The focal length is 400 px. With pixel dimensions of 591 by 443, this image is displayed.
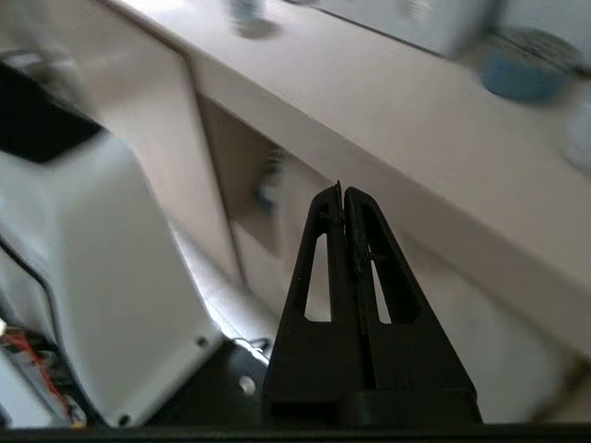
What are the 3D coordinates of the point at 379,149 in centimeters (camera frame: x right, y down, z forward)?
(10.4, -8.9, 49.0)

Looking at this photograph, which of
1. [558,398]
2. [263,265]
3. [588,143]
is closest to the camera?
[588,143]

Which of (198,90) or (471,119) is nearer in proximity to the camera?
(471,119)

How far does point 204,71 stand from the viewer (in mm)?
703

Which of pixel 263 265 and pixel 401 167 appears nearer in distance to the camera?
pixel 401 167

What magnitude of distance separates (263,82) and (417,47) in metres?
0.26

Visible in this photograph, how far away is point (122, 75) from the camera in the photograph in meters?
1.06

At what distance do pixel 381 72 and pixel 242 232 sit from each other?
598 millimetres

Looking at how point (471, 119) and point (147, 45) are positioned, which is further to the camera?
point (147, 45)

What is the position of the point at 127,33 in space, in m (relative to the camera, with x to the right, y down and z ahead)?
(-0.354, -0.396, 0.852)

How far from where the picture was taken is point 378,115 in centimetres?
53.6

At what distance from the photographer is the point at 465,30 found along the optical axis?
566mm

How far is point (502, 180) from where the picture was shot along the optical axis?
44.7 centimetres

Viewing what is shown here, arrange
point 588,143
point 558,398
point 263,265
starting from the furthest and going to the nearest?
point 263,265 > point 558,398 > point 588,143

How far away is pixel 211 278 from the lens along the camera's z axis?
1435 millimetres

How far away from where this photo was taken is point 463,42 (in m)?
0.59

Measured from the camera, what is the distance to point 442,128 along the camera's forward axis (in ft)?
1.68

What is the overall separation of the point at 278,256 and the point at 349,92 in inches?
20.37

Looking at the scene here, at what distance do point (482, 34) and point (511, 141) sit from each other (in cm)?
22.3

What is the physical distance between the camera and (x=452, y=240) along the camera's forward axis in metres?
0.46

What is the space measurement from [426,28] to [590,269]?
0.42m

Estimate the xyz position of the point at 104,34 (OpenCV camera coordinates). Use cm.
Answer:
(-45.7, -45.1, 97.4)

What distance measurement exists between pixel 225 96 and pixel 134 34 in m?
0.30
